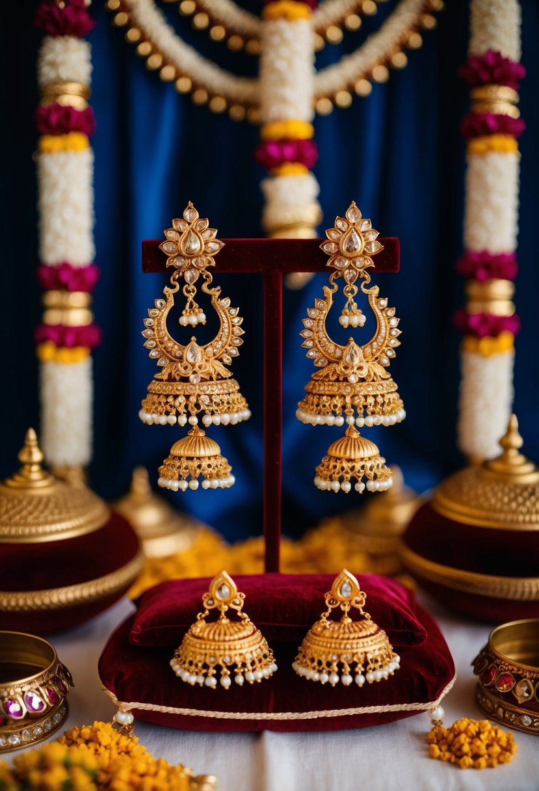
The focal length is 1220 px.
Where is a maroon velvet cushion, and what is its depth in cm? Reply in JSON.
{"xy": [285, 685], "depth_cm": 45.2}
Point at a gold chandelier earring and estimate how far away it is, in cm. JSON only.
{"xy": [352, 363], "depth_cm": 45.8}
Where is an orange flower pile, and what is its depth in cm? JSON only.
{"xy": [472, 744], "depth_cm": 44.0}
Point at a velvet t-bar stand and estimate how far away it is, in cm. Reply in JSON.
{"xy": [272, 277], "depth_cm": 47.3}
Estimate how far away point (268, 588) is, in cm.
47.4
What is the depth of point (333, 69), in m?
0.62
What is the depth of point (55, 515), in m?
0.52
